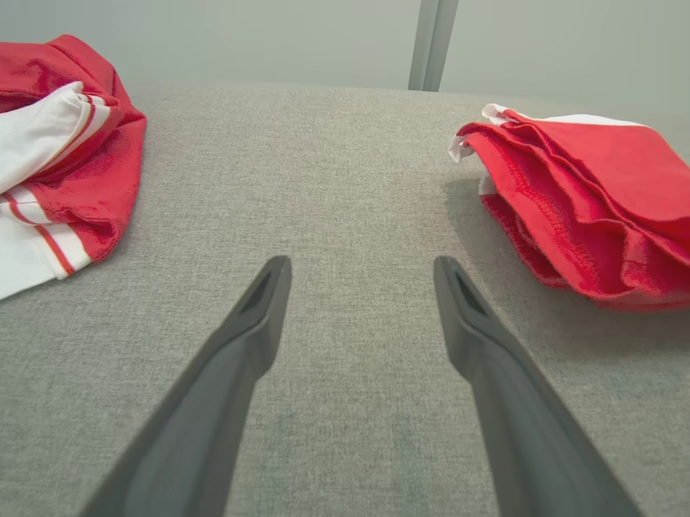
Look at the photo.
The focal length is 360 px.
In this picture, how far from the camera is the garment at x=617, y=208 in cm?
14.5

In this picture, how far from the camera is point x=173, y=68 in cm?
66.9

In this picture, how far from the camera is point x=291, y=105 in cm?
34.5

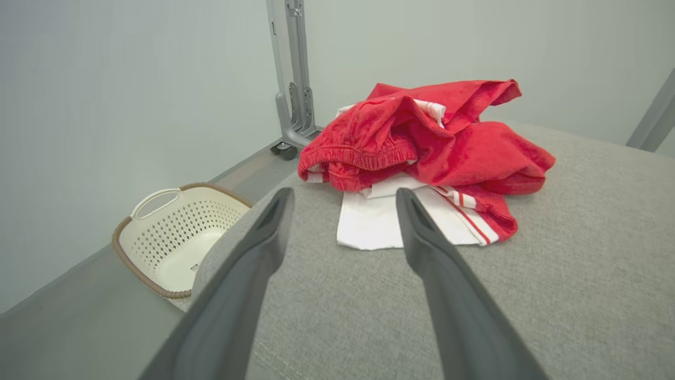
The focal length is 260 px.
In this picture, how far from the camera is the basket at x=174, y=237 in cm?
61.1

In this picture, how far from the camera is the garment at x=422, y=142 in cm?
24.1

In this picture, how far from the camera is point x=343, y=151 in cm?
23.5

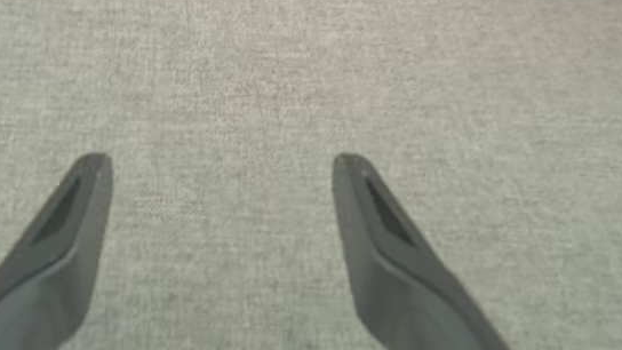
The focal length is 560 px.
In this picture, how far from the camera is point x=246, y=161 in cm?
16.0

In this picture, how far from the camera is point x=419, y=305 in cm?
7.9

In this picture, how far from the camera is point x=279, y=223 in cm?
15.3

